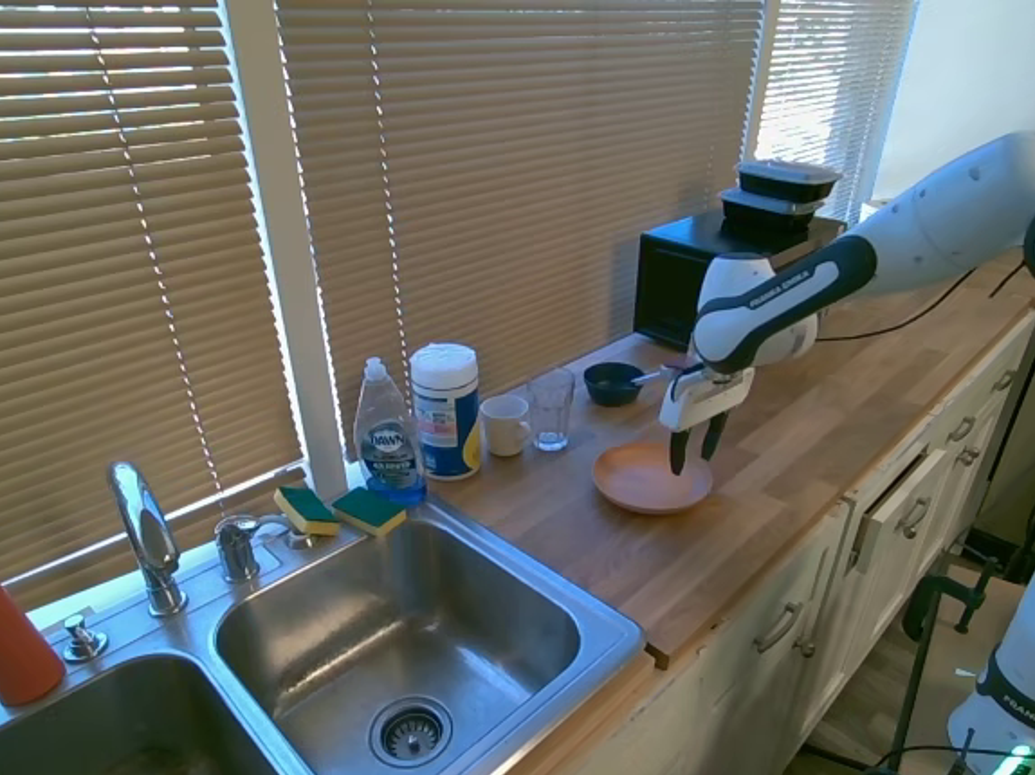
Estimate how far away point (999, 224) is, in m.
0.694
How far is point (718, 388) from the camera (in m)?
1.110
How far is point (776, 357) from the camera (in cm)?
95.7
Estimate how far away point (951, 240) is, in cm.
72.4
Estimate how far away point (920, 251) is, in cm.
75.2
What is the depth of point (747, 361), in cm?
92.4
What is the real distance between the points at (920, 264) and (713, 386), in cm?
36.9
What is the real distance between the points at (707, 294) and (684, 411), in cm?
17.1
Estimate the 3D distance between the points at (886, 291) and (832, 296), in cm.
5.7
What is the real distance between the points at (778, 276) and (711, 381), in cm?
25.4
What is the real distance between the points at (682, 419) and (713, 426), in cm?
14.0
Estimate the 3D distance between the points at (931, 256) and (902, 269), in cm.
2.9
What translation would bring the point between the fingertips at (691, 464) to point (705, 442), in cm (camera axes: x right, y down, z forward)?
2.8, -3.5, 1.5
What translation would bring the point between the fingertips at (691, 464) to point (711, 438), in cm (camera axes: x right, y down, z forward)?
3.4, -4.1, 0.5
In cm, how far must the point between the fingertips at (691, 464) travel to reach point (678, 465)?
5.4
